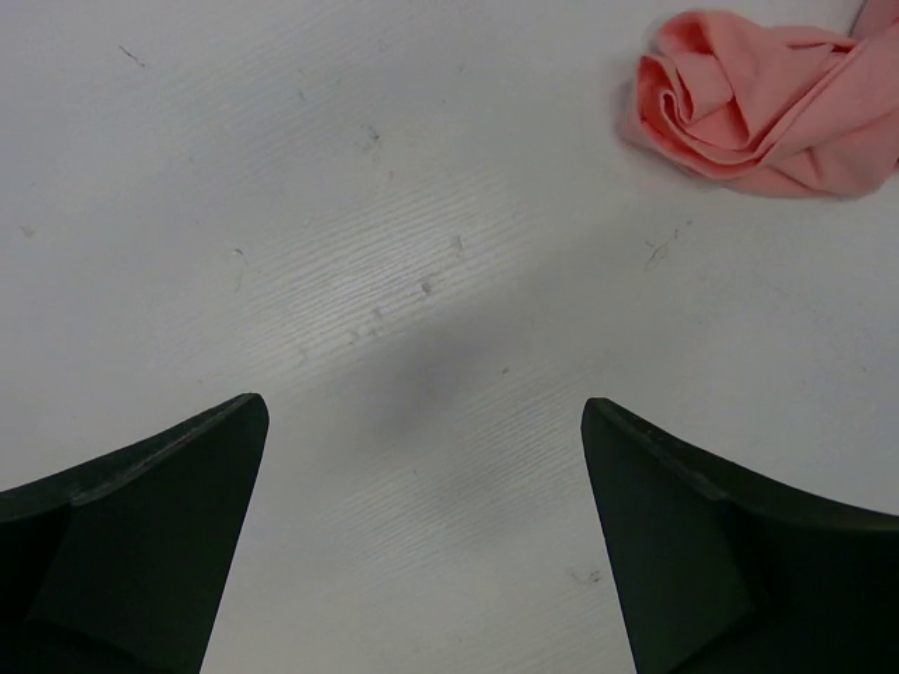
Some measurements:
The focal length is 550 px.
The off-center distance of the pink cloth near 784,111 from the gripper centerline is 179 mm to the right.
Counting only the direction the gripper points, the pink cloth near 784,111 is ahead of the jaw tips by 188 mm.
